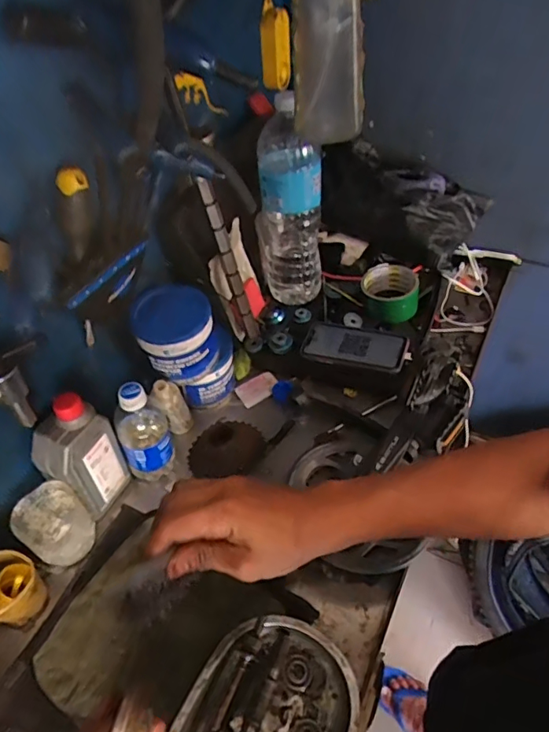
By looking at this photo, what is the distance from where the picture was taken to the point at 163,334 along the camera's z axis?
24.93 inches

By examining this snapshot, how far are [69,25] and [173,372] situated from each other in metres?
0.394

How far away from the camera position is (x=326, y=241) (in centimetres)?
90.8

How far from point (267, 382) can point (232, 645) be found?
38.7cm

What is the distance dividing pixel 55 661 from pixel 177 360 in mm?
360

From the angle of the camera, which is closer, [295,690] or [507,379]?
[295,690]

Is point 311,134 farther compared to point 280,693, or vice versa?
point 280,693

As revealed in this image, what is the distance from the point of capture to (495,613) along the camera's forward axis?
121.9 centimetres

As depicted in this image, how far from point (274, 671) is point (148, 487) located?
11.40 inches

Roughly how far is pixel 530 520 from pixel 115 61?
492 mm

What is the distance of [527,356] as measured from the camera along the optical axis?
1.080 metres

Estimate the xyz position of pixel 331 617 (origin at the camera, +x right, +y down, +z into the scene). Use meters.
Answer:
(0.064, 0.282, 0.569)

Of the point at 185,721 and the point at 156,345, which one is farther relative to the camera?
the point at 156,345

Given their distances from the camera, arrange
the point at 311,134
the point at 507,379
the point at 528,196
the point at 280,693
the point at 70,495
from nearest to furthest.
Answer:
1. the point at 311,134
2. the point at 280,693
3. the point at 70,495
4. the point at 528,196
5. the point at 507,379

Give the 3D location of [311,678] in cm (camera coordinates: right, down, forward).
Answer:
(3.7, 31.9, 51.7)

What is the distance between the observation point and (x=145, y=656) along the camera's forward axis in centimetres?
54.5

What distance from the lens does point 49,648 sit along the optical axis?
554 mm

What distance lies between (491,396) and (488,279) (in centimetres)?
32.0

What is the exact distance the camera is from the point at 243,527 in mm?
366

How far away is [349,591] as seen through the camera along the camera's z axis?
58.6 centimetres

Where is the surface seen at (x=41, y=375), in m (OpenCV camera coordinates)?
(-0.251, 0.010, 0.546)

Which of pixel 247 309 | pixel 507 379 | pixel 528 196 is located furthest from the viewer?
pixel 507 379

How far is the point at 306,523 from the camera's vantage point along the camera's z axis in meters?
0.382
